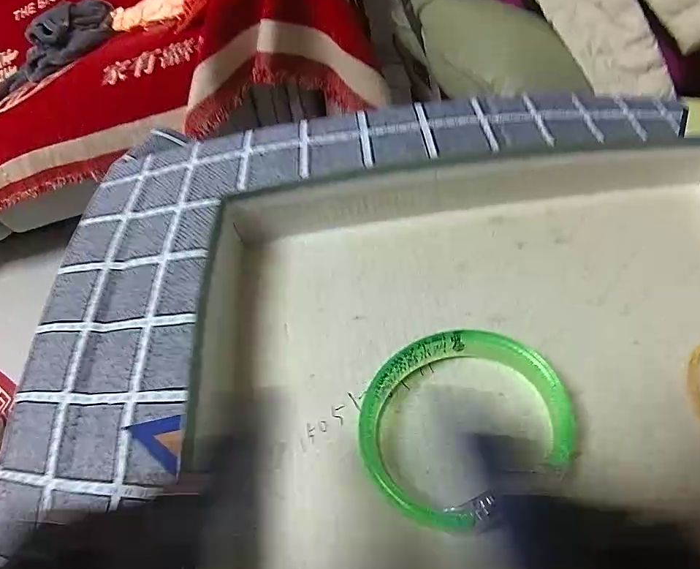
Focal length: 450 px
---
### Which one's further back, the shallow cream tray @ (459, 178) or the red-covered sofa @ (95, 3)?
the red-covered sofa

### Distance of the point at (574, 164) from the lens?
approximately 206 mm

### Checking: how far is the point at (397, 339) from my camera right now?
approximately 183 mm

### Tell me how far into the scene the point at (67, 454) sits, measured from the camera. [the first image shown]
approximately 164 mm

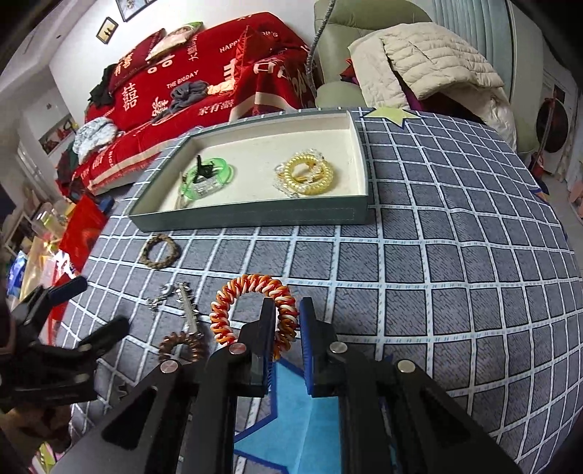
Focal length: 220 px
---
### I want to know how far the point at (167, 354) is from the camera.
approximately 149 mm

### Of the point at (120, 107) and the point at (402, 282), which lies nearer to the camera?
the point at (402, 282)

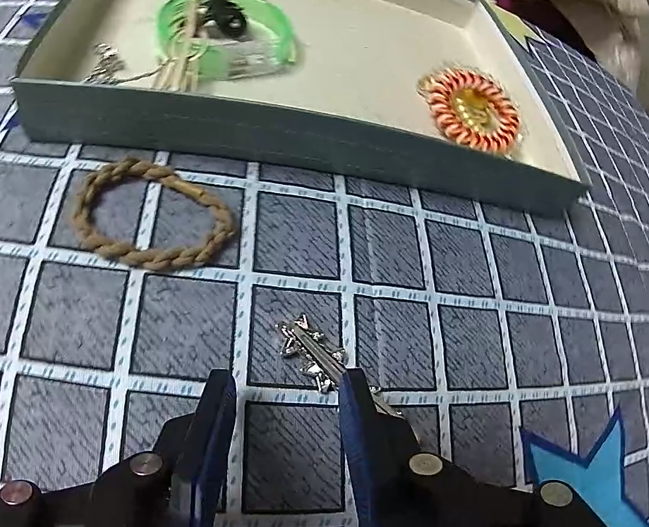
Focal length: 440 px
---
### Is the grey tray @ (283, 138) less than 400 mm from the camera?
yes

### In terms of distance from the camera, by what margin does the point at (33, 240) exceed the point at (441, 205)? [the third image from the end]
approximately 927 mm

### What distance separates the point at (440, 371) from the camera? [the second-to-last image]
approximately 111 mm

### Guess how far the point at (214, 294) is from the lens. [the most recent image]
approximately 149 mm

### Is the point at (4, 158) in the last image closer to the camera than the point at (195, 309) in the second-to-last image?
yes

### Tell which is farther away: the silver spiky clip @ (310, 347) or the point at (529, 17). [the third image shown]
the point at (529, 17)

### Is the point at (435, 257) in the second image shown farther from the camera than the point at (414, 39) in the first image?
no

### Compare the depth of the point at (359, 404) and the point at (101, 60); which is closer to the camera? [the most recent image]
the point at (359, 404)

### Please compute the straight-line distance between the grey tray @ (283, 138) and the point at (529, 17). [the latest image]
approximately 653 mm

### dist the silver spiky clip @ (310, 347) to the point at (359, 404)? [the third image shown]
approximately 56 mm

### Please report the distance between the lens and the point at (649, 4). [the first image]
approximately 388 mm

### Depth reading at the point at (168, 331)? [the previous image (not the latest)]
approximately 175 mm

